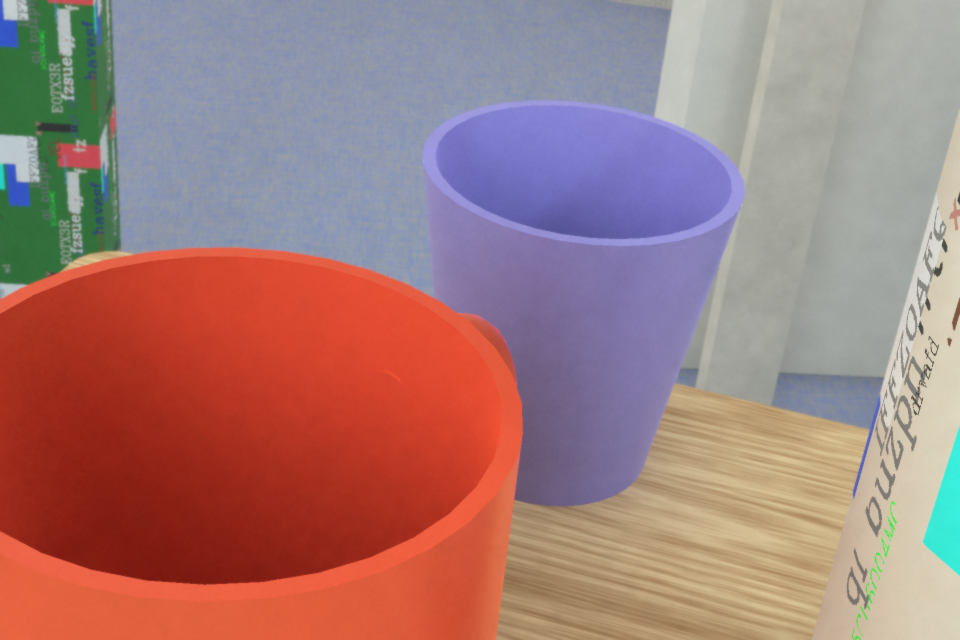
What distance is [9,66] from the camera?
1.598m

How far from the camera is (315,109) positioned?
2.697 meters

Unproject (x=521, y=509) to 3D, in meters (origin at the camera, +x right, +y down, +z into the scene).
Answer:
(0.010, 0.046, 0.368)

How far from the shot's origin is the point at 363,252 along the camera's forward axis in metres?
2.275

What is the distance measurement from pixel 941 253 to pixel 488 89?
2658 millimetres

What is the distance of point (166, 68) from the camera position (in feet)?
9.159

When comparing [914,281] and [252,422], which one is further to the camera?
[252,422]

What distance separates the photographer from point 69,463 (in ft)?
0.850

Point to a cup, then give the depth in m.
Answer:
[578,293], 0.328 m

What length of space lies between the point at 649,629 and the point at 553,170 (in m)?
0.120

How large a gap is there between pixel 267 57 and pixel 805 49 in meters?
1.406

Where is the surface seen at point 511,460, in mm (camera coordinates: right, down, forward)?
(4, 20, 212)

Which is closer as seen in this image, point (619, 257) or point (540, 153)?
point (619, 257)

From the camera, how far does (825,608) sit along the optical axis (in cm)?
26.8

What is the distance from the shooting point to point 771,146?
1785 millimetres

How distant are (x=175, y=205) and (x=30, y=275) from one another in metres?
0.629

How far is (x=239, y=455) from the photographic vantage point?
275 mm

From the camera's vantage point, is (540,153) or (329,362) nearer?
(329,362)
